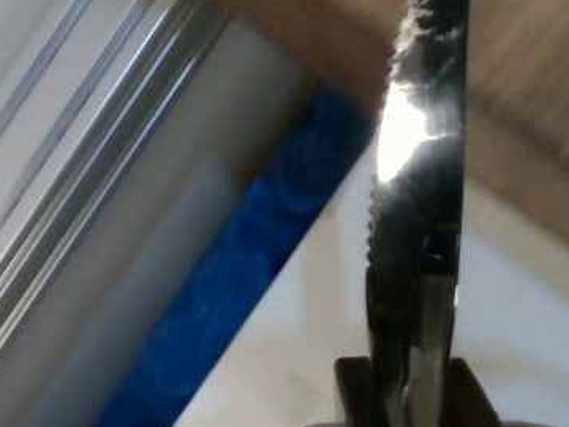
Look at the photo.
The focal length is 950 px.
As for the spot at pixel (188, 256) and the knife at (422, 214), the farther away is the spot at pixel (188, 256).
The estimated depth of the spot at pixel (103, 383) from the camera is 73.9 cm.
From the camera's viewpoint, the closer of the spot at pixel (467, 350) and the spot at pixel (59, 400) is the spot at pixel (467, 350).
